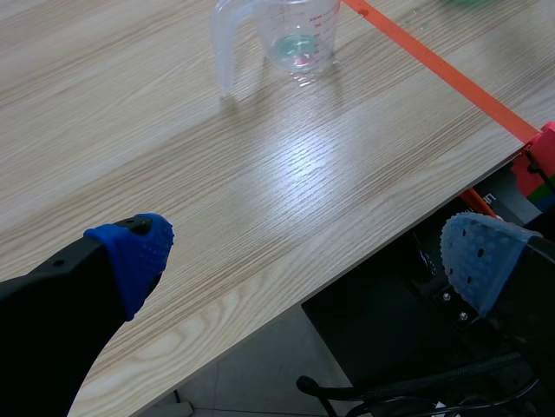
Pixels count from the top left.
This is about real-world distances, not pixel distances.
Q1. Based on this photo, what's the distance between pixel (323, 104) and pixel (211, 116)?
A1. 0.113 metres.

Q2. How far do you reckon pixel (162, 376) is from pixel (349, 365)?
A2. 0.285 metres.

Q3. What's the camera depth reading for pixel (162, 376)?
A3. 0.243 metres.

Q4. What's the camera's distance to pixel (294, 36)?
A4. 0.312 metres.

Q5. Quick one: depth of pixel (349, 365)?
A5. 0.451 metres.

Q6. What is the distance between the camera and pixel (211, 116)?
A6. 0.342 metres.

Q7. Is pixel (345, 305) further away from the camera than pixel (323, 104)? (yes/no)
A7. Yes.

